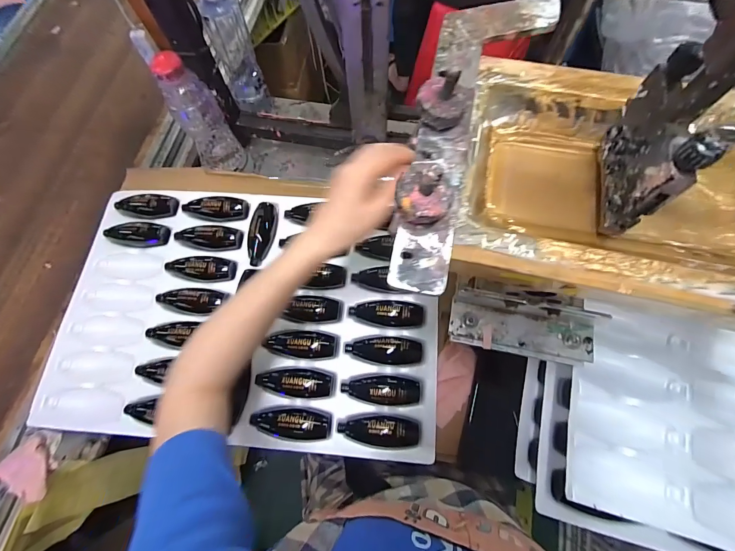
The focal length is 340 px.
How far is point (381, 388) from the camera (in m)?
0.427
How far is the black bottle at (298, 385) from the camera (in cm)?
44.7
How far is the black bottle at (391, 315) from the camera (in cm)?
47.0
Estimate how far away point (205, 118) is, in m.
0.492
